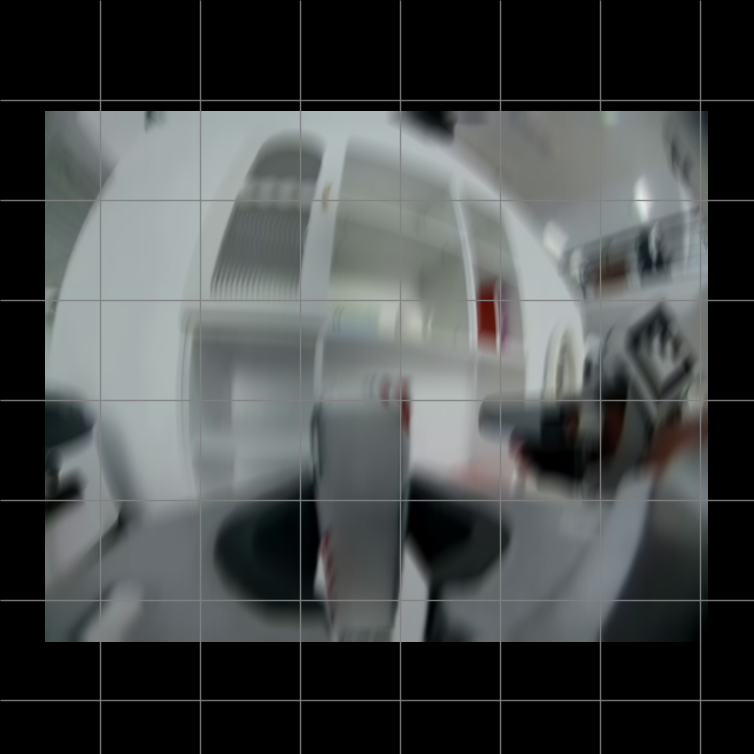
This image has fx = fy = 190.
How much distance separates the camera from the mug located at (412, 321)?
558 millimeters
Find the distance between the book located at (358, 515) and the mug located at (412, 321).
540 millimeters
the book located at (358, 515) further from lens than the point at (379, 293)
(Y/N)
N
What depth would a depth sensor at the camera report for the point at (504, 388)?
817 millimeters
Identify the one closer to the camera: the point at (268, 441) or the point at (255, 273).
the point at (255, 273)
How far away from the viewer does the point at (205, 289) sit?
297 millimeters
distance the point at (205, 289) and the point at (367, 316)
400 millimeters
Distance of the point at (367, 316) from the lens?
521 millimeters
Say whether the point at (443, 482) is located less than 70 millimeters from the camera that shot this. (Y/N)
N
